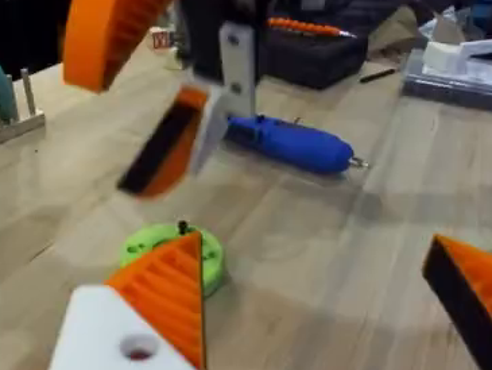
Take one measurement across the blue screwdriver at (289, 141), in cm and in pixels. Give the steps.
Real span ≈ 4.9 cm
Opposite edges: (283, 163), (295, 123)
Span in the image = √((295 − 283)² + (163 − 123)²) = 42 px
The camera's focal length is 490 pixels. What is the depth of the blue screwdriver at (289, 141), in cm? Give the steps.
Depth = focal length × real span / span in the image = 490 × 4.9 / 42 = 57.2 cm
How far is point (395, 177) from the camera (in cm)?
58.1
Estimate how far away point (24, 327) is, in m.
0.367
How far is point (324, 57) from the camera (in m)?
0.764
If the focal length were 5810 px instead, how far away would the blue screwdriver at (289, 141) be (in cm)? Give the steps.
Depth = focal length × real span / span in the image = 5810 × 4.9 / 42 = 677.8 cm
